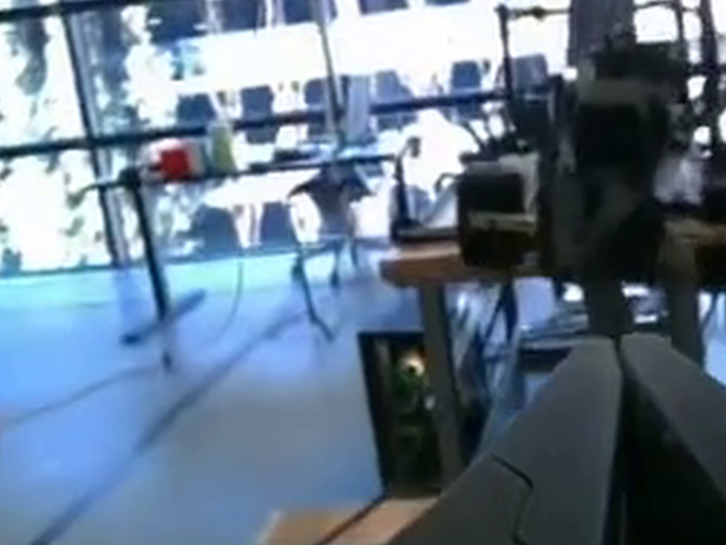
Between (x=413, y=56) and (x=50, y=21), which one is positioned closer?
(x=413, y=56)

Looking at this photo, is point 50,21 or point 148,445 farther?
point 50,21

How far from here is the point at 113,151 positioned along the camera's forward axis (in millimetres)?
5096

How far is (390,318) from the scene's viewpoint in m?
3.177

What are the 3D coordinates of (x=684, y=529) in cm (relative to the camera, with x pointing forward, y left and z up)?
(7.4, -2.6, -2.1)

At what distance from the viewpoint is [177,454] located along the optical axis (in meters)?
3.436

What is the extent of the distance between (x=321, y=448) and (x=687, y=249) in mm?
2824

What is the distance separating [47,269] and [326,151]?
165.7 centimetres

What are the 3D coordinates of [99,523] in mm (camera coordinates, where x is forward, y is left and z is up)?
(3073, 773, -755)

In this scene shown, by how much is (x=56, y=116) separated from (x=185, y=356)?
62.73 inches

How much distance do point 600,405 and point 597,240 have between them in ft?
1.402

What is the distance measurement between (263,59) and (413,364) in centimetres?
252.3

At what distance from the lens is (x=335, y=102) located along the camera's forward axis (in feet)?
15.743

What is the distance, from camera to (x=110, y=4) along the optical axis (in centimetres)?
497.0

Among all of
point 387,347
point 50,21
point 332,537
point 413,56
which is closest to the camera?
point 332,537

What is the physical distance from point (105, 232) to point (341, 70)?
4.969ft

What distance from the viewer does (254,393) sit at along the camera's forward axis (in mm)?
3820

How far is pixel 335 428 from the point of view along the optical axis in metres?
3.383

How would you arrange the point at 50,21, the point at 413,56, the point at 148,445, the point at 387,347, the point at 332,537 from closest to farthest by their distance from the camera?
the point at 332,537, the point at 387,347, the point at 148,445, the point at 413,56, the point at 50,21

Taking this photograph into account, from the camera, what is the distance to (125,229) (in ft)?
16.978

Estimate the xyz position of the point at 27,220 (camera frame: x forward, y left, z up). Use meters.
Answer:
(5.275, 1.711, 0.285)

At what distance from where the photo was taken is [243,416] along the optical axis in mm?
3622

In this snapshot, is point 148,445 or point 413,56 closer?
point 148,445
